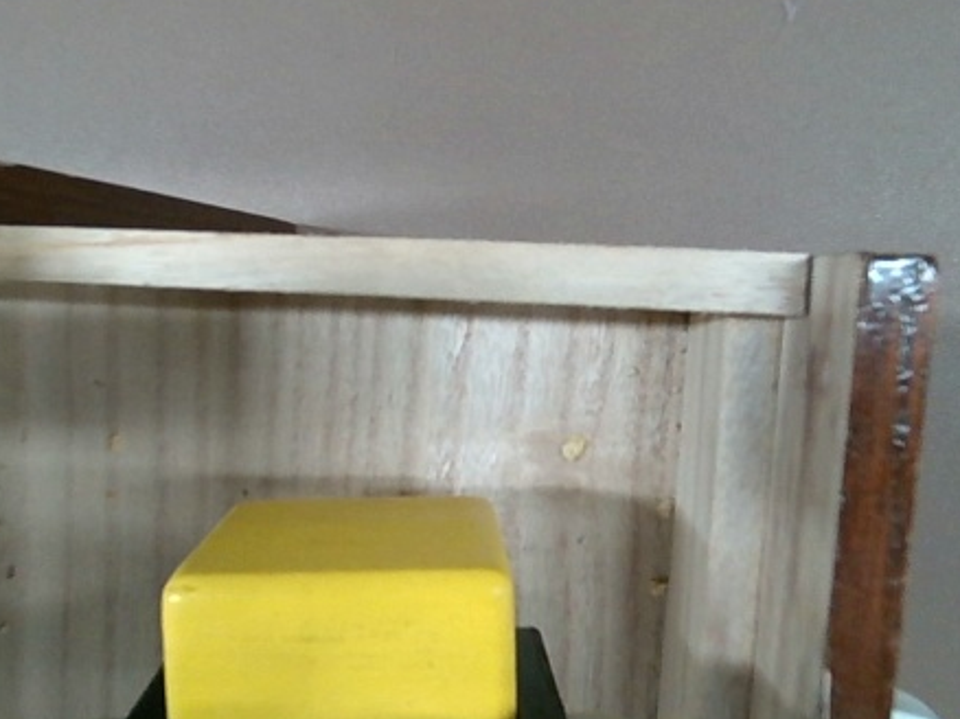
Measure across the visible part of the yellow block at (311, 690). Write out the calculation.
Real size ≈ 5.0 cm
Endpoints: (165, 690), (516, 690)
Apparent size = 516 - 165 = 351 px
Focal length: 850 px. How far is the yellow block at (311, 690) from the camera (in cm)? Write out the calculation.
Depth = focal length · real size / apparent size = 850 · 5.0 / 351 = 12.1 cm
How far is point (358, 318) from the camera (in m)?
0.17
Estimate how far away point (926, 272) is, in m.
0.11
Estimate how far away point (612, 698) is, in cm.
17.5
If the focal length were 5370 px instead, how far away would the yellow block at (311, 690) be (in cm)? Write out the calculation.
Depth = focal length · real size / apparent size = 5370 · 5.0 / 351 = 76.5 cm
